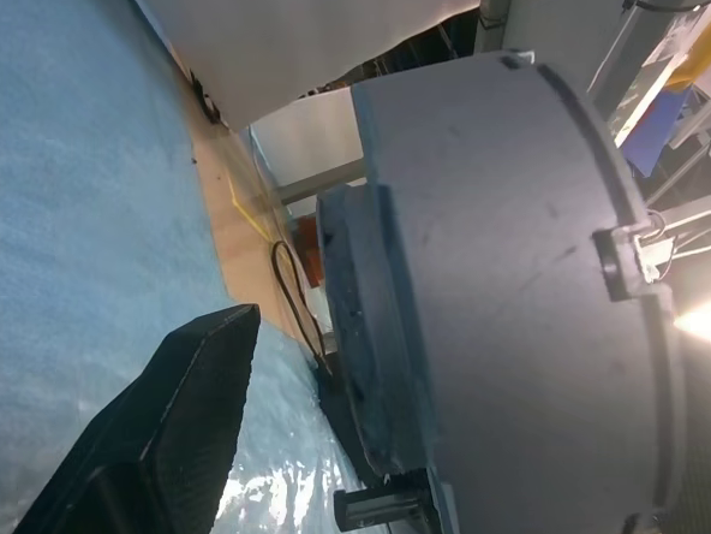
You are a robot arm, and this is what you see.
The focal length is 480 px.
The z-distance from the camera to the point at x=321, y=65 is 0.63 m.
In camera coordinates, the point at x=501, y=368 has a depth of 0.06 m.
Measured in 3D, the distance from the point at x=547, y=374 to the point at x=181, y=19 is 0.56 m.
Measured in 3D, the distance from the point at x=256, y=265 to the point at x=531, y=274 is 0.56 m.
From the point at x=501, y=368 to the point at x=58, y=334 it is 0.19 m.
The distance between the lens and the point at x=547, y=374 is 0.06 m.
Of the point at x=58, y=334 and the point at x=256, y=265, the camera is farther from the point at x=256, y=265.
Looking at the point at x=181, y=19 and the point at x=531, y=274, the camera sits closer to the point at x=531, y=274.
